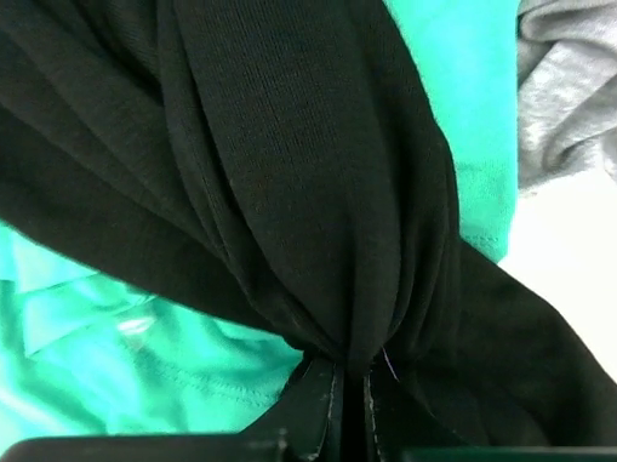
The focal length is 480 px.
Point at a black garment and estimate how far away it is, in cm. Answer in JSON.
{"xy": [241, 158], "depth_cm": 10.3}
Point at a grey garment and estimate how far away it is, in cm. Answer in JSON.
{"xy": [592, 112], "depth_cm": 13.8}
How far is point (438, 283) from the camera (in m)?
0.13
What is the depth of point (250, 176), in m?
0.10
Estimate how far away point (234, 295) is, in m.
0.14
